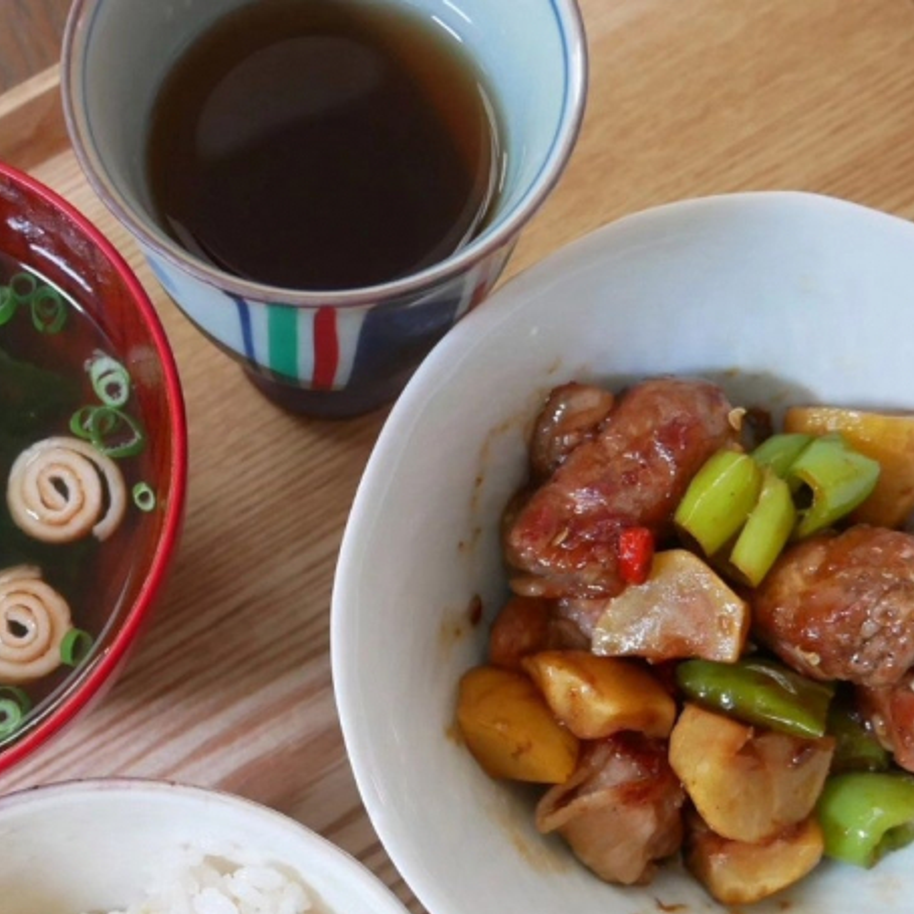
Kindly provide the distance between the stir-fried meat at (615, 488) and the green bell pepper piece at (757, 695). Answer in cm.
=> 4.4 cm
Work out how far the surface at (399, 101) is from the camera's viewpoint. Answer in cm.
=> 34.6 cm
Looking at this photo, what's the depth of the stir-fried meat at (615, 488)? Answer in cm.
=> 32.1 cm
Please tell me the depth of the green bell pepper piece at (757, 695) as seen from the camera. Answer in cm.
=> 31.9 cm
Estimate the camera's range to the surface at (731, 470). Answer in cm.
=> 31.9 cm
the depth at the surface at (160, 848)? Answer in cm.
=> 34.6 cm
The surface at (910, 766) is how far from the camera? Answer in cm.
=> 32.1 cm
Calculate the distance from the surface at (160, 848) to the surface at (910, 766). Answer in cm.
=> 13.8 cm
